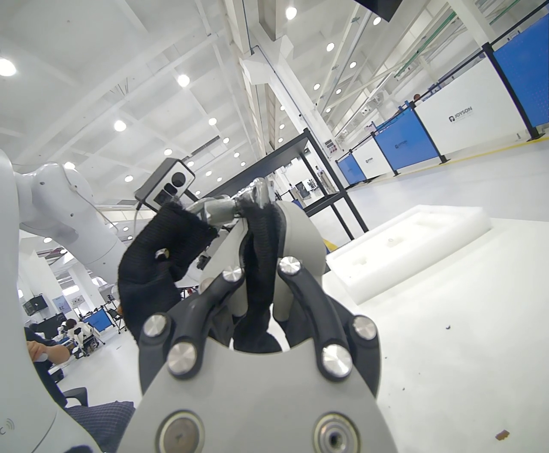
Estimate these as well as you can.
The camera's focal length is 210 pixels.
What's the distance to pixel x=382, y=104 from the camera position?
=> That's 5835 millimeters.
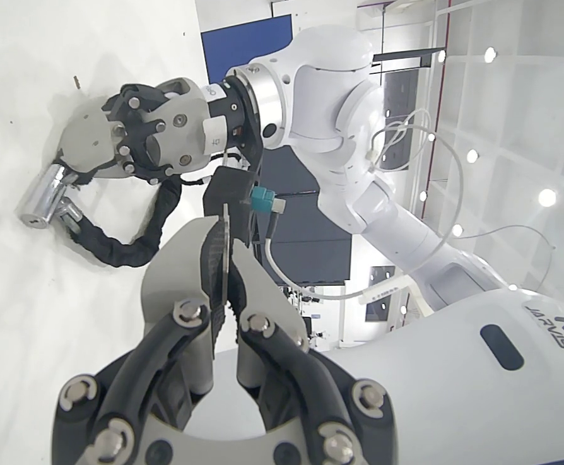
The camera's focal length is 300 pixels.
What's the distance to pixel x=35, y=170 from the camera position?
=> That's 185 millimeters.
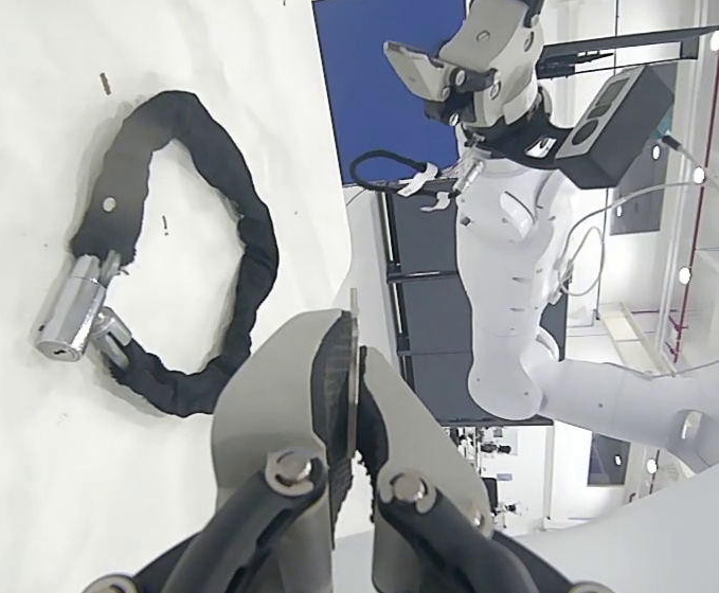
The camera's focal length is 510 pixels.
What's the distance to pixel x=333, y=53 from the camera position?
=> That's 1208 millimeters.
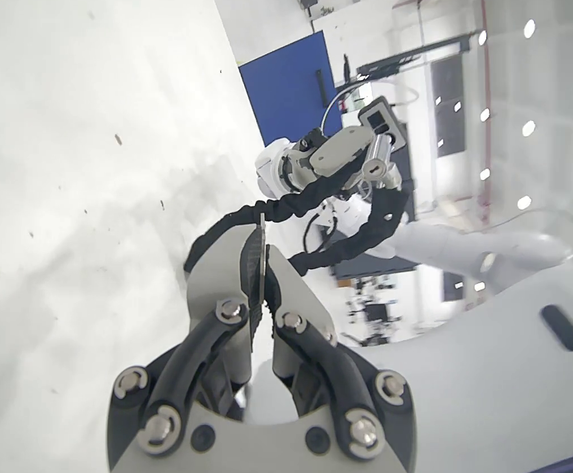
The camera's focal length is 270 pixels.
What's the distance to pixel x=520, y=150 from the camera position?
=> That's 6177 millimeters.
